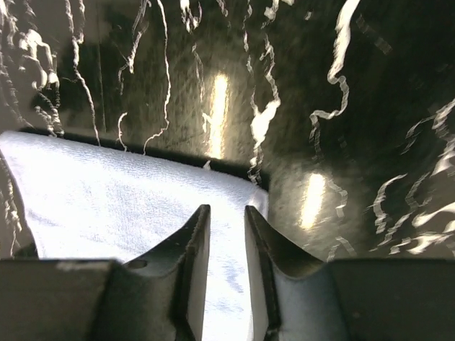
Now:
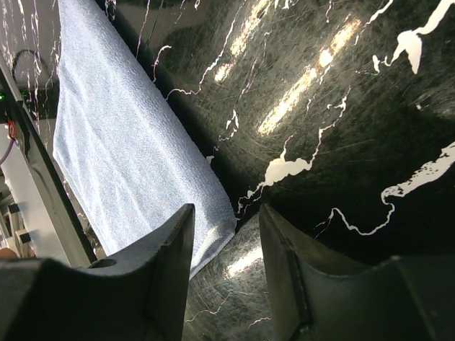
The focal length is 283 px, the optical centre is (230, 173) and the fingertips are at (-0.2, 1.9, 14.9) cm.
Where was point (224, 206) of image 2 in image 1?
[244, 184]
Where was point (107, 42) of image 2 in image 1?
[73, 150]
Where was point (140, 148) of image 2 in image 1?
[146, 213]
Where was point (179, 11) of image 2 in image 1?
[119, 83]
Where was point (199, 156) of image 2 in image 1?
[198, 169]
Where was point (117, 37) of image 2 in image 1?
[77, 142]
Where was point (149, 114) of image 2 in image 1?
[142, 170]
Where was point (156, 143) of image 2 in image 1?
[159, 193]
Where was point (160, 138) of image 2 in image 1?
[161, 177]
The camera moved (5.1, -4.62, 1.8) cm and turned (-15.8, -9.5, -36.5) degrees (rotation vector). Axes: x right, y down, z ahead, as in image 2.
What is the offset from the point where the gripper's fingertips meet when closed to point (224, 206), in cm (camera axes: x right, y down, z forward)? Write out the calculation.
In image 1: (244, 184)
Lens distortion: small
Corrected for the turn = (244, 184) rotated by (15.8, 9.5, 36.5) degrees = (305, 131)
Parallax in x = 305 - 224 = 81 px
Pixels from centre = 305 - 230 = 75 px
Depth = (focal length * move right - pixels from centre * move ahead) / parallax = (283 * 5.1 - 75 * 1.8) / 81 = (1443.3 - 135) / 81 = 1308.3 / 81 = 16.2 cm
Right of the camera = (x - centre x) * depth / focal length = (224 - 230) * 16.2 / 283 = -0.3 cm
Down from the camera = (y - centre y) * depth / focal length = (206 - 173) * 16.2 / 283 = 1.9 cm
Offset = (right, down, depth) - fingertips = (-0.3, 1.9, 16.2) - (-0.2, 1.9, 14.9) = (-0.1, 0.0, 1.3) cm
Between the fingers? maybe
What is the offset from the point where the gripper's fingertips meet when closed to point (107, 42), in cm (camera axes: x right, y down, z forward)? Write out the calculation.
In image 1: (73, 150)
Lens distortion: small
Corrected for the turn = (73, 150) rotated by (15.8, 9.5, 36.5) degrees = (184, -4)
Parallax in x = 184 - 107 = 77 px
Pixels from centre = 184 - 230 = -46 px
Depth = (focal length * move right - pixels from centre * move ahead) / parallax = (283 * 5.1 - (-46) * 1.8) / 77 = (1443.3 - (-82.8)) / 77 = 1526.1 / 77 = 19.8 cm
Right of the camera = (x - centre x) * depth / focal length = (107 - 230) * 19.8 / 283 = -8.6 cm
Down from the camera = (y - centre y) * depth / focal length = (42 - 173) * 19.8 / 283 = -9.2 cm
Offset = (right, down, depth) - fingertips = (-8.6, -9.2, 19.8) - (-0.2, 1.9, 14.9) = (-8.4, -11.1, 4.9) cm
Between the fingers? no
